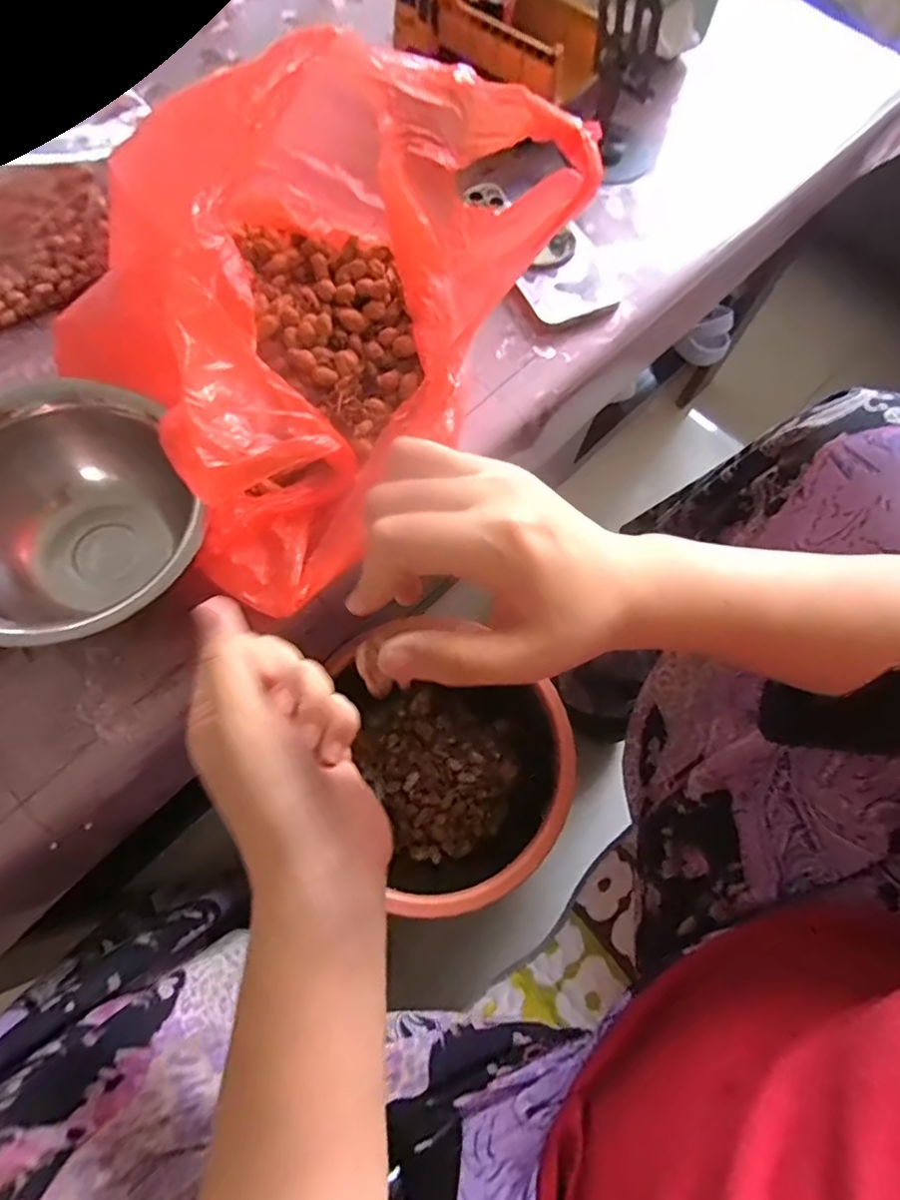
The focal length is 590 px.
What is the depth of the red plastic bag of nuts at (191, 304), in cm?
36.4
